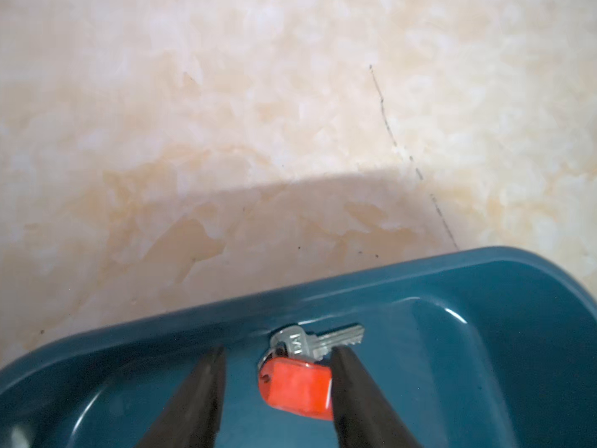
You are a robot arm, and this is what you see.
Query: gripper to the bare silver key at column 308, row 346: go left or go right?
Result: Going by the photo, right.
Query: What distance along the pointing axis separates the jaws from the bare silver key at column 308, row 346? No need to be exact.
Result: 4 centimetres along the approach axis.
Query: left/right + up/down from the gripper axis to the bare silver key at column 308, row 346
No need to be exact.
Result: Move 2 centimetres right and 4 centimetres down.
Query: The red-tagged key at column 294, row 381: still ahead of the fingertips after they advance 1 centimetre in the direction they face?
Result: Yes
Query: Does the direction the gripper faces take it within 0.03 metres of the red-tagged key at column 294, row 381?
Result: No
